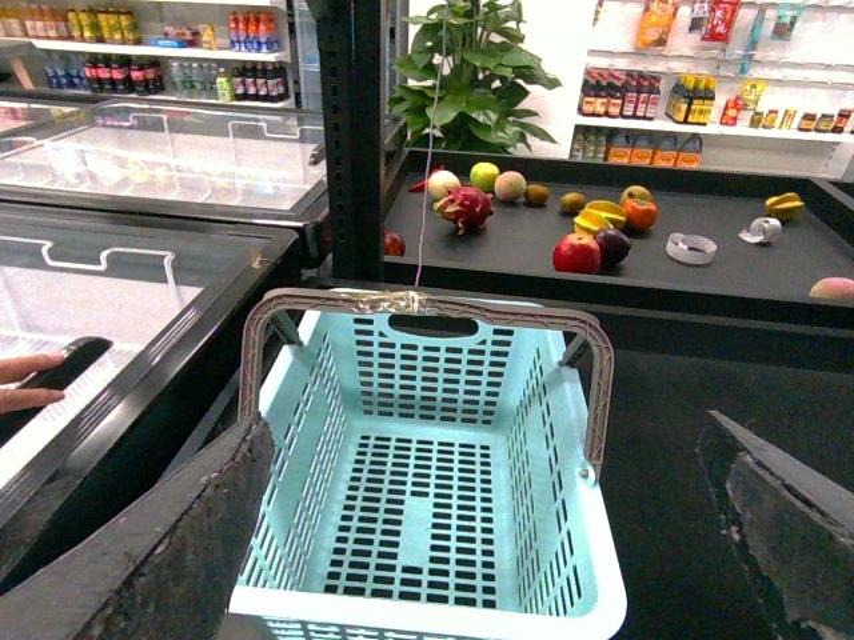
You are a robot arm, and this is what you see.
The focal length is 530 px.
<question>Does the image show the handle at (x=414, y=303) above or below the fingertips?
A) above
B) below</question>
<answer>A</answer>
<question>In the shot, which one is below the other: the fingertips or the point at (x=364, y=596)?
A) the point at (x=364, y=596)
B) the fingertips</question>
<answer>A</answer>
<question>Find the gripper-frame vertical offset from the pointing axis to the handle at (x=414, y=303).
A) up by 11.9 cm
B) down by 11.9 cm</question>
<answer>B</answer>
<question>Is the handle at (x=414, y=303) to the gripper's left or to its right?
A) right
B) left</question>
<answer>B</answer>
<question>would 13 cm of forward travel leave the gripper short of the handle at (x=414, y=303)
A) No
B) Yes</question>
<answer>B</answer>
